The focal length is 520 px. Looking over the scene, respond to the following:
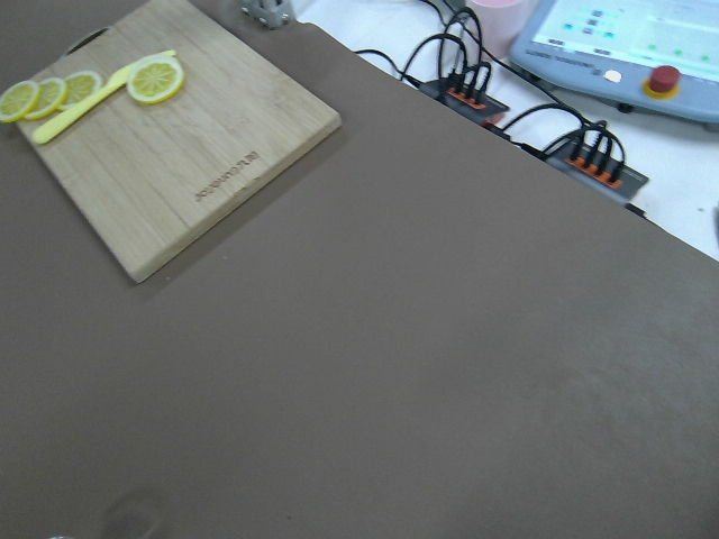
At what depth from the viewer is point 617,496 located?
1.076ft

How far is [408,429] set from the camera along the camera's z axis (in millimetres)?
367

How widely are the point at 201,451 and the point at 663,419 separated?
12.68 inches

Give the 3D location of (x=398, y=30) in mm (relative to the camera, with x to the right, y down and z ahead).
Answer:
(49, -314, 687)

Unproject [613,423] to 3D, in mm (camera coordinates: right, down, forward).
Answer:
(170, 105, 348)

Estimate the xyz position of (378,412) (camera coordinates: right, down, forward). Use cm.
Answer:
(1.2, 10.5, 37.5)

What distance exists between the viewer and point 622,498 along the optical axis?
12.88 inches

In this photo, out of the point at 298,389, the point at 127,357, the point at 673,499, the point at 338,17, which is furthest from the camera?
the point at 338,17

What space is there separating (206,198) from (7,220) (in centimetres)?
22.0

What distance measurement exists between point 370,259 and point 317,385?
11.2 cm

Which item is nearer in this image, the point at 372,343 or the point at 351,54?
the point at 372,343

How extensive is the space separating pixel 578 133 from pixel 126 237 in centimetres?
42.3

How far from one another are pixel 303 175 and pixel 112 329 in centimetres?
21.5

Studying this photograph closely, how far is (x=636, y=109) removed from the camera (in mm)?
574

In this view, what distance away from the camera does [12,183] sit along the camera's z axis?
54.1 cm

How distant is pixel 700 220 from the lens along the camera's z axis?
493 mm

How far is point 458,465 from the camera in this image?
1.150 ft

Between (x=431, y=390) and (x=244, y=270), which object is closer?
(x=431, y=390)

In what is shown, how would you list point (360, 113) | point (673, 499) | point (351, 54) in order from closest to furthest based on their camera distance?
1. point (673, 499)
2. point (360, 113)
3. point (351, 54)

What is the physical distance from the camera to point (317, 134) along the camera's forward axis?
492 millimetres

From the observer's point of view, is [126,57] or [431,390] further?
[126,57]

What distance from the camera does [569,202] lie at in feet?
1.415

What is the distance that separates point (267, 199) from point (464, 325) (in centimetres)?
21.4
